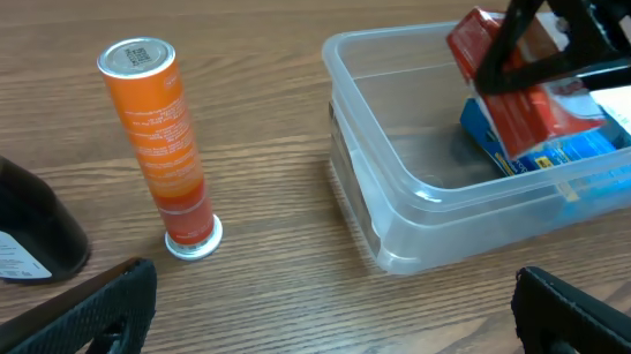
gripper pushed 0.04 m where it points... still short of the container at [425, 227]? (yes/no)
Yes.
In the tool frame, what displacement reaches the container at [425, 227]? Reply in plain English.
It's 0.046 m right, 0.045 m down and 0.079 m forward.
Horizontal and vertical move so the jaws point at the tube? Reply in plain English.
About 0.073 m left and 0.006 m up.
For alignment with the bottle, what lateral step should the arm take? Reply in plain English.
Around 0.148 m left.
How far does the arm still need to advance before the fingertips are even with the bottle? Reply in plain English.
Approximately 0.065 m.
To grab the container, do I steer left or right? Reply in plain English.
Pretty sure it's right.
